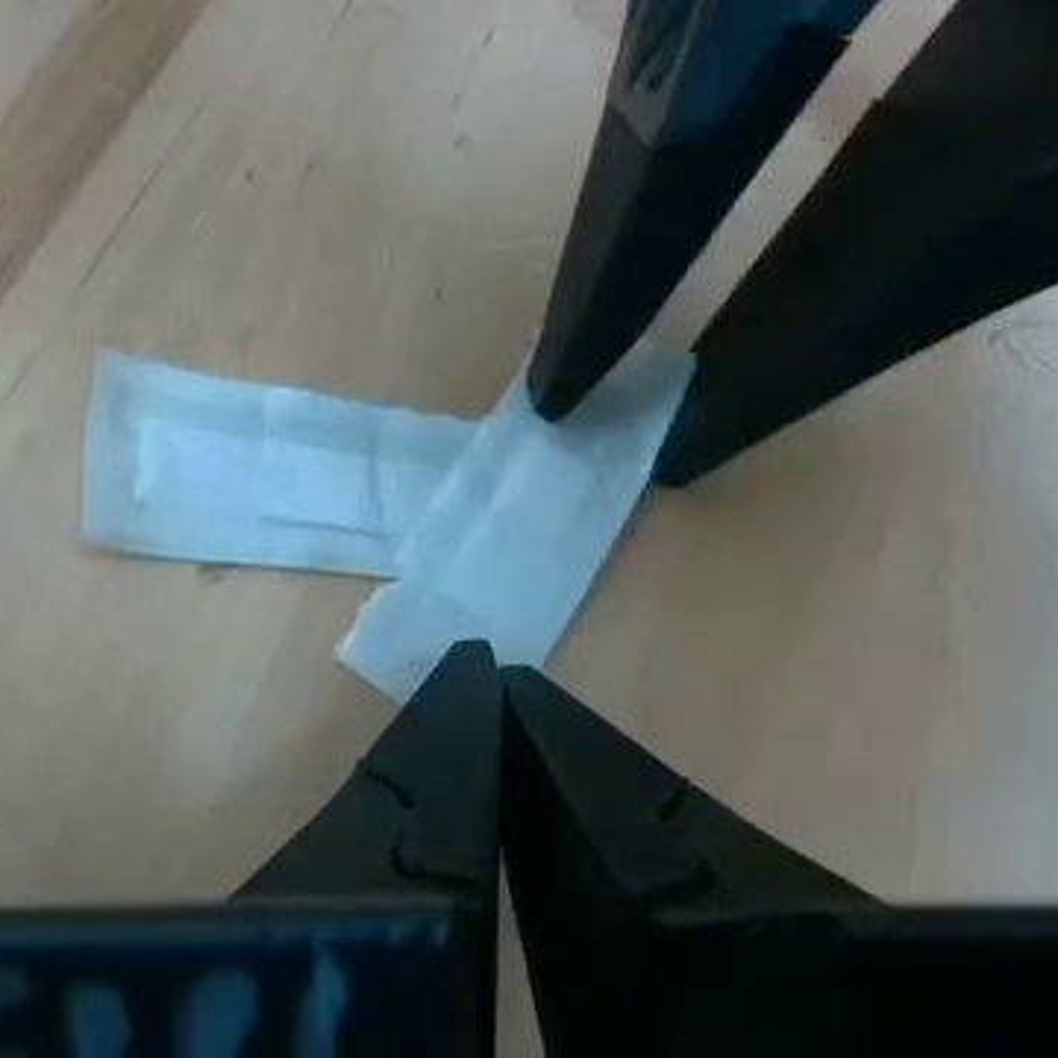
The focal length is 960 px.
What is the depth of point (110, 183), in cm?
11.3
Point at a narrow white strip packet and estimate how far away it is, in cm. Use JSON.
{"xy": [509, 542], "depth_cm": 11.8}
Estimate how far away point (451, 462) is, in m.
0.119
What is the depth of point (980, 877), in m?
0.130
